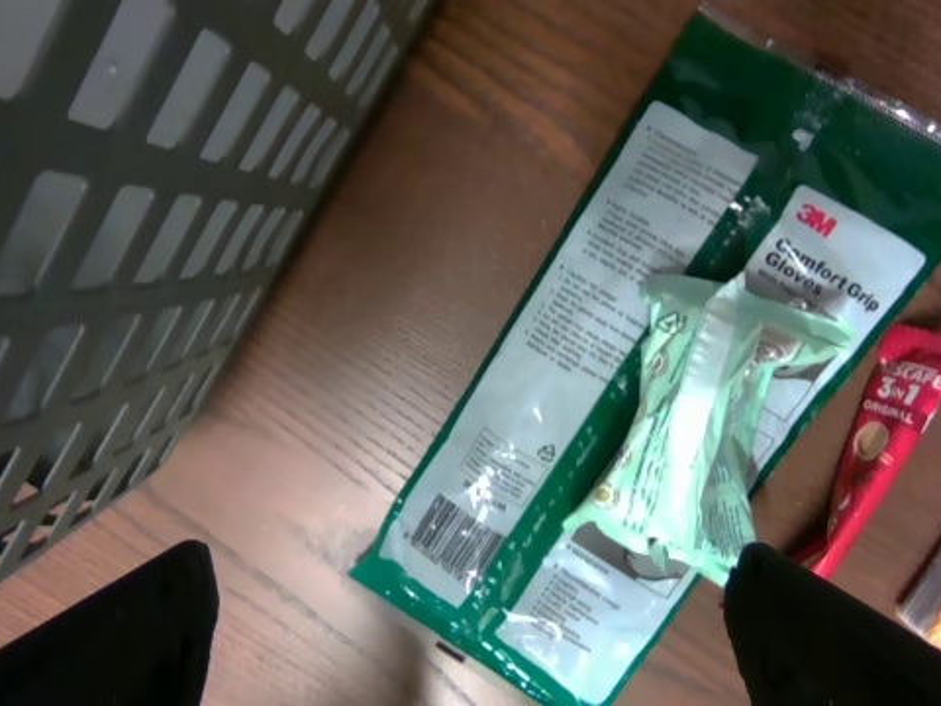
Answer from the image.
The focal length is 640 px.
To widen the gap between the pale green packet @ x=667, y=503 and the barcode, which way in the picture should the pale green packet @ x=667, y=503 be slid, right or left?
right
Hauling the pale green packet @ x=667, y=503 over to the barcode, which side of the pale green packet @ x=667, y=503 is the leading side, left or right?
left
